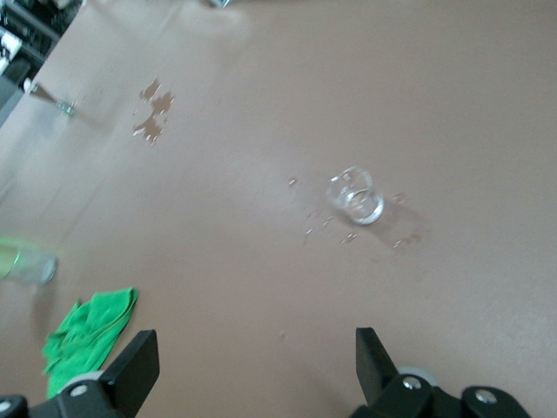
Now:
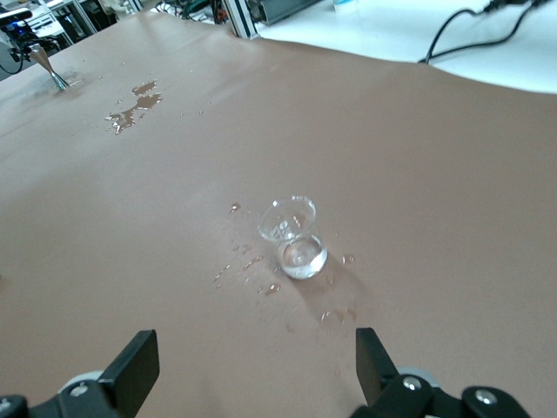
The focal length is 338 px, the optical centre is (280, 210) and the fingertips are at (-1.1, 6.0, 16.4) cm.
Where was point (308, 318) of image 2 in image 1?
[385, 249]
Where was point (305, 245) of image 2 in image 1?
[365, 197]
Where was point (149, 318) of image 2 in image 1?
[266, 285]
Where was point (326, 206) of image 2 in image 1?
[369, 160]
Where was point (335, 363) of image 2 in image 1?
[415, 273]
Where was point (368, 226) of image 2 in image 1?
[408, 167]
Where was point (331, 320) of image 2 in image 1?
[402, 246]
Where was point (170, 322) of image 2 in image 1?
[284, 282]
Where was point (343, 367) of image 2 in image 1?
[421, 275]
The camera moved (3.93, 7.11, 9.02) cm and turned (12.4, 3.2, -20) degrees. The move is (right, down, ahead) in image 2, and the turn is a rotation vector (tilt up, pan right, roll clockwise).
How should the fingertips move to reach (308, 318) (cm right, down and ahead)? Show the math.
Same point in image 1: (385, 249)
Lens distortion: small
Corrected for the turn = (385, 249) rotated by (-12.4, -3.2, 20) degrees = (337, 356)
Parallax in y = 356 − 318 = 38 px
Pixels from centre = 356 − 210 = 146 px
Depth = (focal length × move down − pixels from centre × move ahead) / parallax = (338 × 7.11 − 146 × 9.02) / 38 = (2403.18 − 1316.92) / 38 = 1086.26 / 38 = 28.6 cm
Right of the camera = (x − centre x) × depth / focal length = (308 − 280) × 28.6 / 338 = 2.4 cm
Down from the camera = (y − centre y) × depth / focal length = (318 − 210) × 28.6 / 338 = 9.1 cm
From the fingertips = (right, down, depth) − fingertips = (2.4, 9.1, 28.6) − (-1.1, 6.0, 16.4) = (3.5, 3.1, 12.2) cm
If I closed now, would that point be between the fingertips? no
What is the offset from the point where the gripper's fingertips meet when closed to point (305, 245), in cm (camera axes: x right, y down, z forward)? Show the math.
Same point in image 1: (365, 197)
Lens distortion: small
Corrected for the turn = (365, 197) rotated by (-12.4, -3.2, 20) degrees = (334, 296)
Parallax in y = 296 − 245 = 51 px
Pixels from centre = 296 − 210 = 86 px
Depth = (focal length × move down − pixels from centre × move ahead) / parallax = (338 × 7.11 − 86 × 9.02) / 51 = (2403.18 − 775.72) / 51 = 1627.46 / 51 = 31.9 cm
Right of the camera = (x − centre x) × depth / focal length = (305 − 280) × 31.9 / 338 = 2.4 cm
Down from the camera = (y − centre y) × depth / focal length = (245 − 210) × 31.9 / 338 = 3.3 cm
From the fingertips = (right, down, depth) − fingertips = (2.4, 3.3, 31.9) − (-1.1, 6.0, 16.4) = (3.5, -2.7, 15.5) cm
If I closed now, would that point be between the fingertips? no
